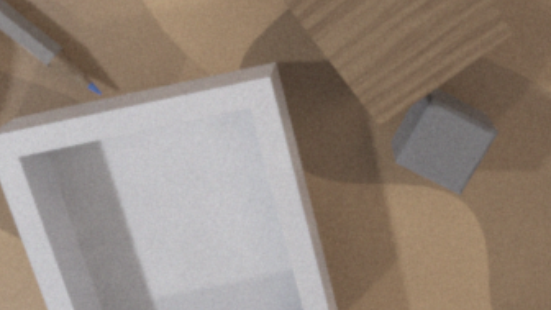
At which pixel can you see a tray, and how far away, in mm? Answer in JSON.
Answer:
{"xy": [171, 232], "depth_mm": 235}

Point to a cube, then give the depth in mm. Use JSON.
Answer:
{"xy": [443, 140], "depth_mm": 197}

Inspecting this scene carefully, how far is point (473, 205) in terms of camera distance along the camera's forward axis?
226 mm

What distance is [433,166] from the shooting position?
200mm

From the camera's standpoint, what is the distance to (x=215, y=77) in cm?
21.5

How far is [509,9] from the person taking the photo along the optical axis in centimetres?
20.4
